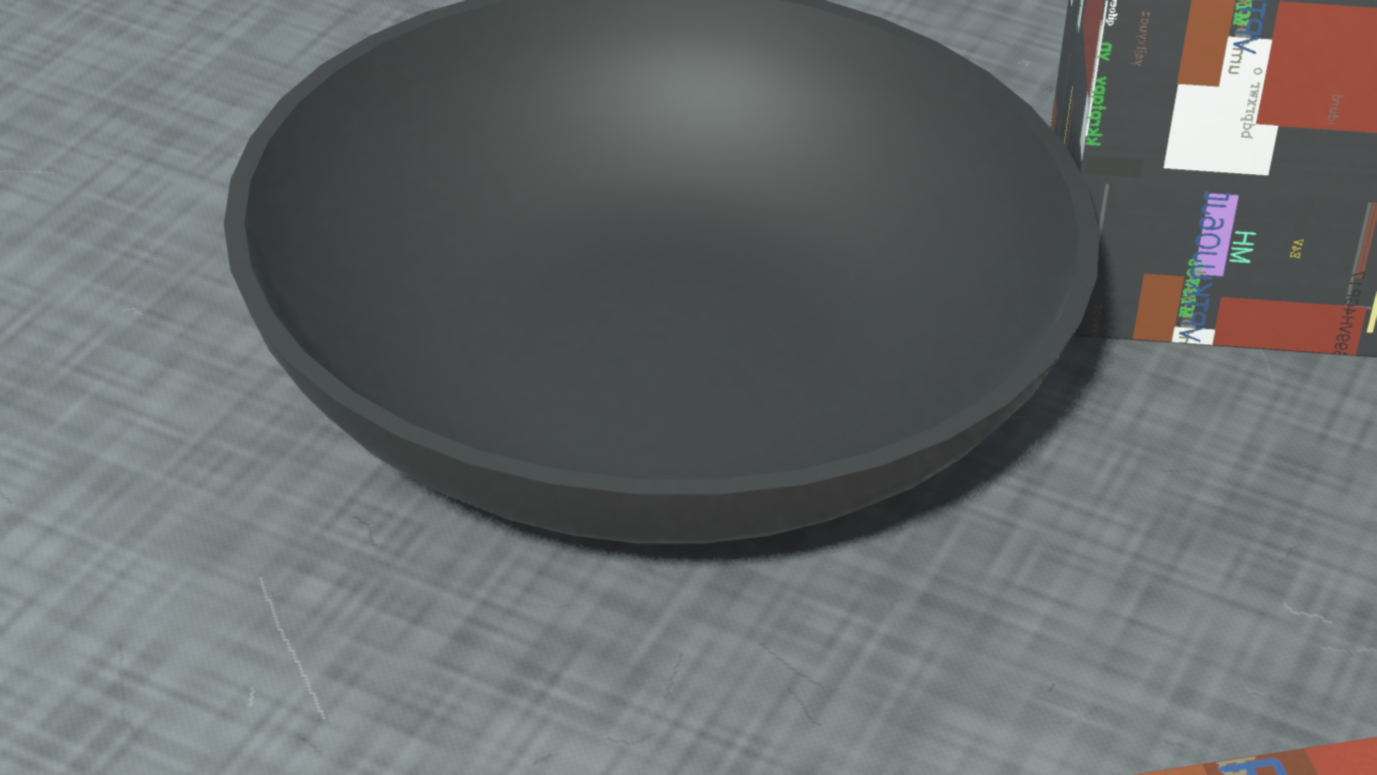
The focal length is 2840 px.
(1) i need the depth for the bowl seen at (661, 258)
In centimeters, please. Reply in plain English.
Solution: Roughly 45.8 cm.
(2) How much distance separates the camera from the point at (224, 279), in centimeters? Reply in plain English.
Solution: Around 45.6 cm.
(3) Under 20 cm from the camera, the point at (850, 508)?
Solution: No.
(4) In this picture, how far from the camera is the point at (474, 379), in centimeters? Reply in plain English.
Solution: It's 43.3 cm away.
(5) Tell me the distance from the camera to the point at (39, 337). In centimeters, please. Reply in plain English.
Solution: Maybe 44.3 cm.
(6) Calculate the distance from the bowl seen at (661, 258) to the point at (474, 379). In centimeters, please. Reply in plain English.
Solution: Looks like 4.3 cm.
